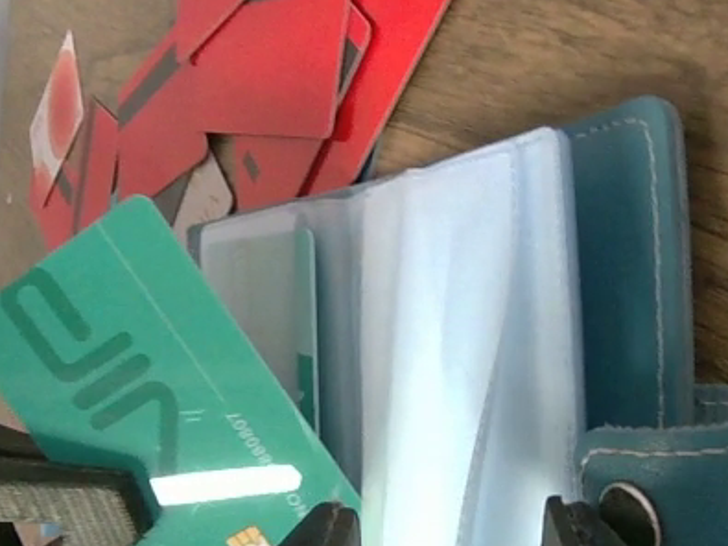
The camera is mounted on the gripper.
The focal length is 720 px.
How far into the scene is point column 612, row 430, counting from the camera?
[1] 6cm
[2] 8cm
[2]
Okay, point column 703, row 452 versus point column 338, row 462: which one's closer to the camera?
[1] point column 338, row 462
[2] point column 703, row 452
[2]
Is the distance from the camera to point column 295, row 107 smaller than the distance from the camera to point column 80, row 342?
[1] Yes
[2] No
[2]
Which object lies further away from the lens, point column 341, row 537 or point column 321, row 71?
[1] point column 341, row 537
[2] point column 321, row 71
[2]
Distance of point column 341, row 537 relative to point column 703, row 452?
[1] 4cm
[2] 6cm
[3] 3cm
[1]
